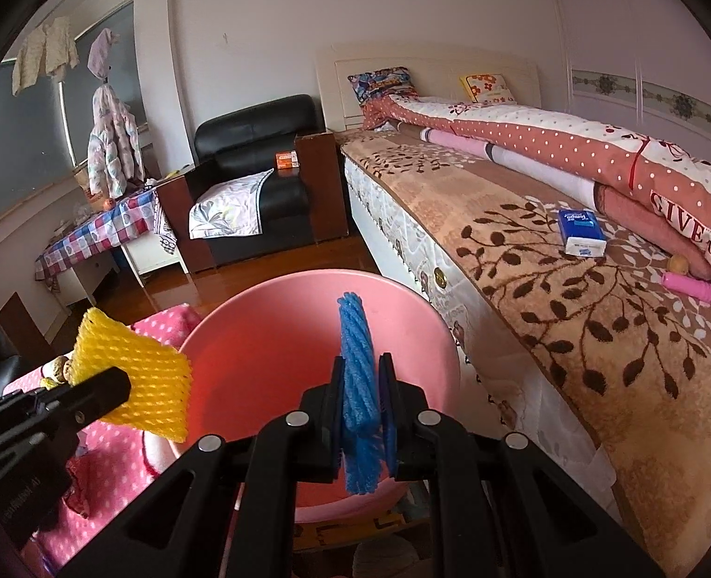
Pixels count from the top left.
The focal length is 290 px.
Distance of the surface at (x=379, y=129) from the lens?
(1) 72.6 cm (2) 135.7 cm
(2)
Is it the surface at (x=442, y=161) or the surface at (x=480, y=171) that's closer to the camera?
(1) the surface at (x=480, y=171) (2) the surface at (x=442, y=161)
(1)
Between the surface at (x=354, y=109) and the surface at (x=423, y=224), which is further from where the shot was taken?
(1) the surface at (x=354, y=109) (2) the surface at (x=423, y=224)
(1)
